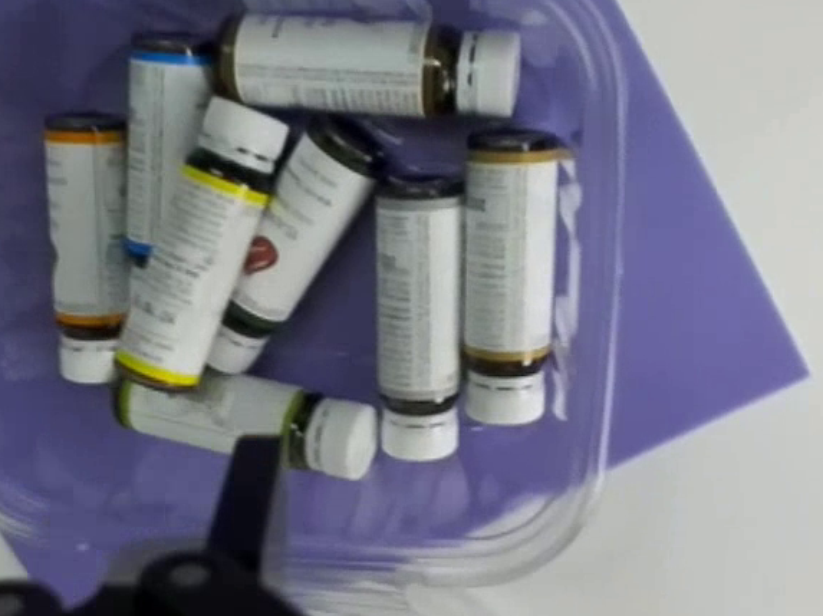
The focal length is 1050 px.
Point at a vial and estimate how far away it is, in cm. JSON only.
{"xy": [407, 69], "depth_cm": 27.0}
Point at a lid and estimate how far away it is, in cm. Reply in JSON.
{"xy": [490, 48], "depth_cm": 26.9}
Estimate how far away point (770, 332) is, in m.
0.295
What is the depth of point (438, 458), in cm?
32.6
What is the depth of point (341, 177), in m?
0.283
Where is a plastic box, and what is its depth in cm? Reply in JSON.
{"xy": [5, 22], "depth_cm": 31.6}
